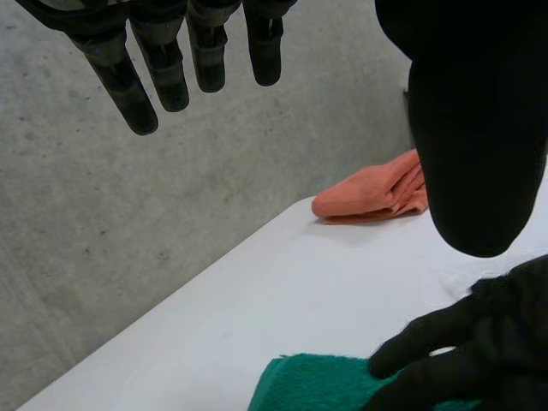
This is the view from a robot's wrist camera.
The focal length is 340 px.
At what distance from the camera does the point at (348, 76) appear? 124.4 cm.
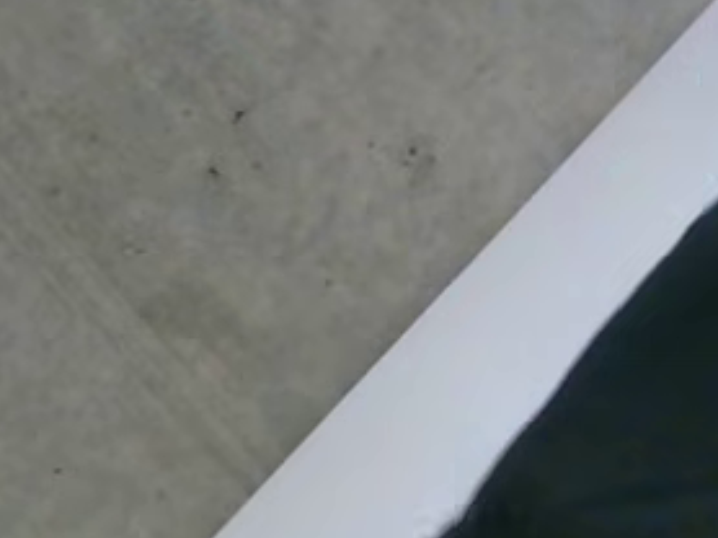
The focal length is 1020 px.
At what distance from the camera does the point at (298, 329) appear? 60.6 cm.
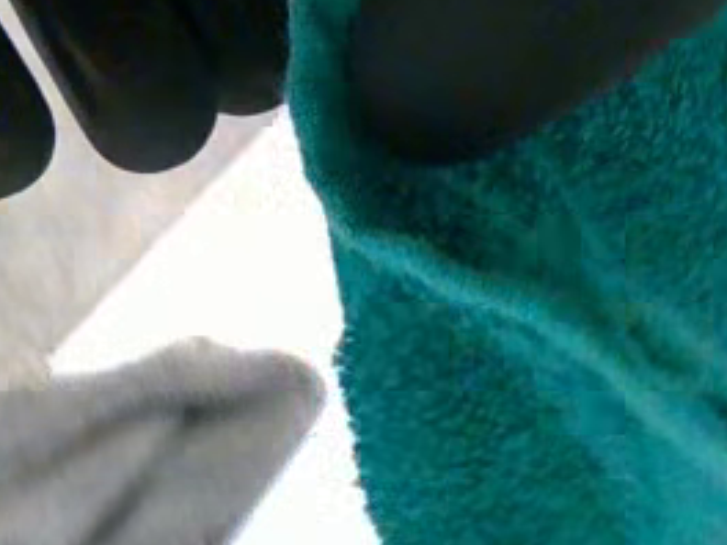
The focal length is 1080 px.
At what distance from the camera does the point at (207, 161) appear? 77.8 cm.
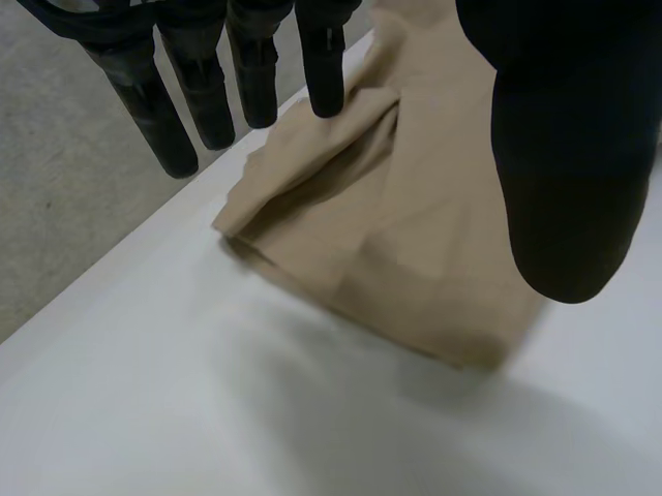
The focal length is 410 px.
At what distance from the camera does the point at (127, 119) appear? 60.0 cm.
